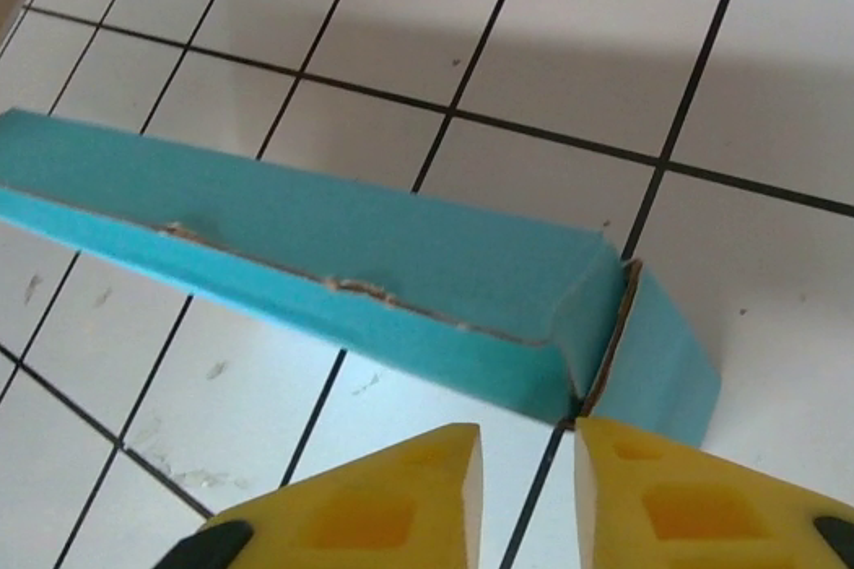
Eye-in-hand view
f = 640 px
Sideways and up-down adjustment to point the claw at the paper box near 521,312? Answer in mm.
1 mm to the left, then 17 mm up.

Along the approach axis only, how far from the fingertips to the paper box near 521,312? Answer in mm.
Roughly 11 mm.

